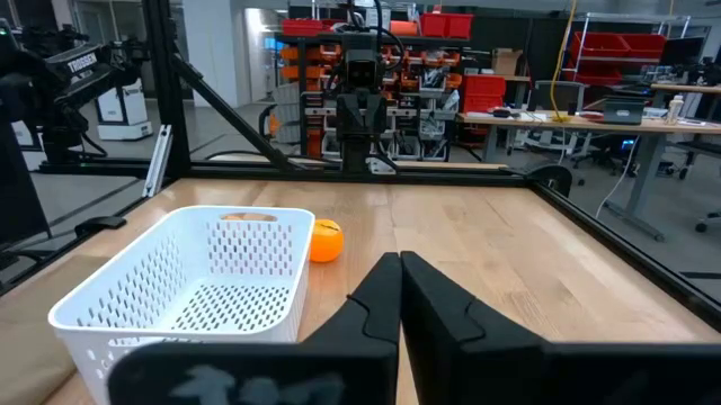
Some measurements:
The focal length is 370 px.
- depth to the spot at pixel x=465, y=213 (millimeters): 609
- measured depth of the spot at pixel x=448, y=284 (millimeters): 79
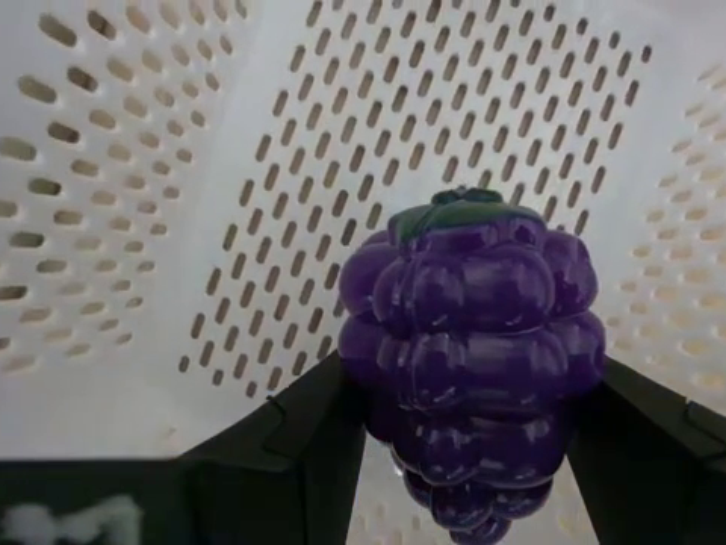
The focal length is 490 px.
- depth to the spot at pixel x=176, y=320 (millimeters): 151
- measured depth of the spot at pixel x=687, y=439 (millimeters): 57
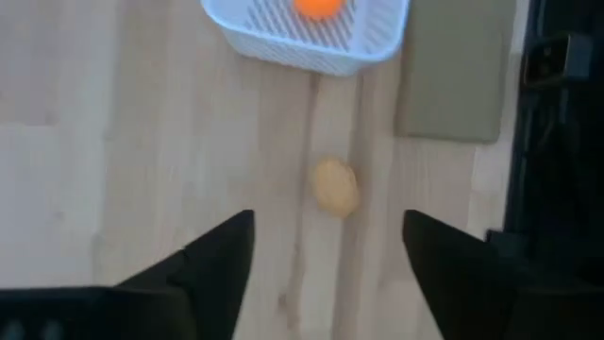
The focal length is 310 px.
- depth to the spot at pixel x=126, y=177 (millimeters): 291
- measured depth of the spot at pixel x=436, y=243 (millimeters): 85
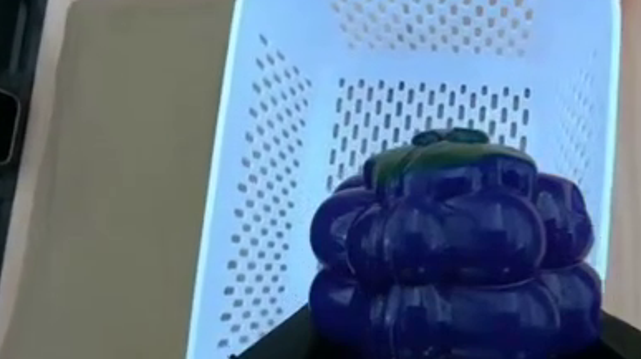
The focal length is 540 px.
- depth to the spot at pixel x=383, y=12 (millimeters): 244
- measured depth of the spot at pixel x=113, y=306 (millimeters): 303
